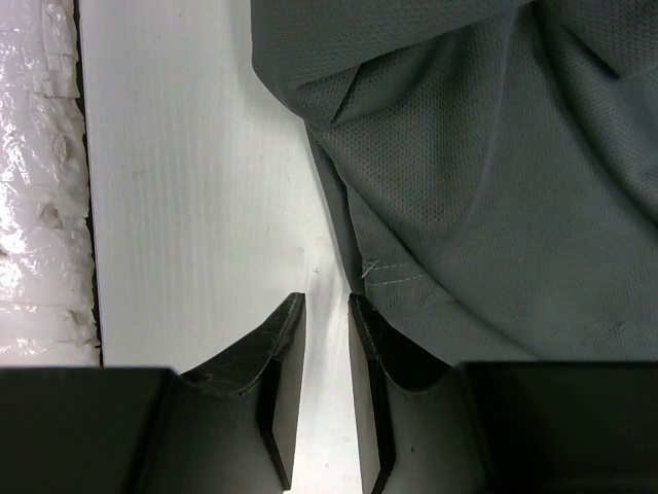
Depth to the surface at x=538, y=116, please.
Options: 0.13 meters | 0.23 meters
0.13 meters
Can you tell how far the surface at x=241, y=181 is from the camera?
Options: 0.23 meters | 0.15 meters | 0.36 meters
0.15 meters
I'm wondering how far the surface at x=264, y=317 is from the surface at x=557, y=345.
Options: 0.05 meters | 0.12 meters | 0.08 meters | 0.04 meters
0.12 meters
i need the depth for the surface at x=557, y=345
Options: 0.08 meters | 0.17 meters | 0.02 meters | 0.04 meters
0.17 meters
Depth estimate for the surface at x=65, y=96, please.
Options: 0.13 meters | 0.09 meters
0.13 meters
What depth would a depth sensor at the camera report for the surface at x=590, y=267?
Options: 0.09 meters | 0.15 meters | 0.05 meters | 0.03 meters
0.15 meters
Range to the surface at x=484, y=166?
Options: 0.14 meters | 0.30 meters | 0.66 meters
0.14 meters
